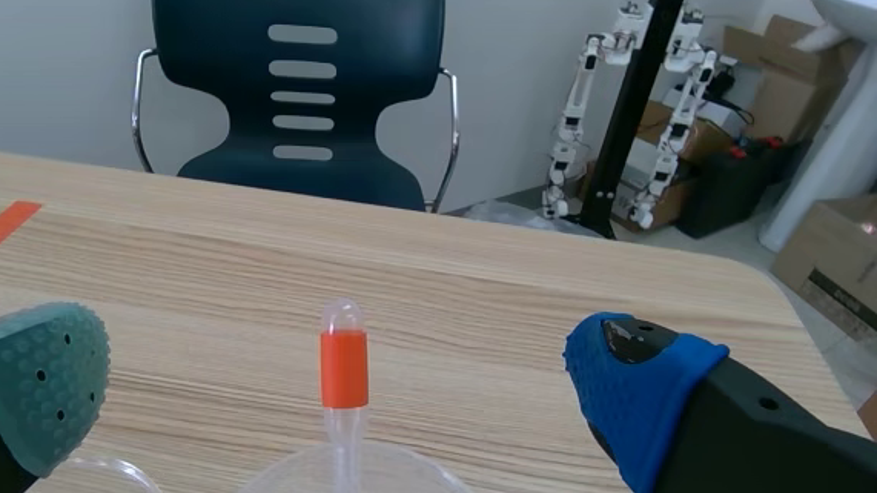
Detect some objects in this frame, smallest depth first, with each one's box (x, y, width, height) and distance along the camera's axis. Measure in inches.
1. cardboard box: [773, 195, 104, 151], 61.3 in
2. cardboard box: [637, 101, 97, 66], 67.1 in
3. cardboard box: [722, 15, 140, 128], 68.1 in
4. cardboard box: [581, 158, 116, 75], 70.3 in

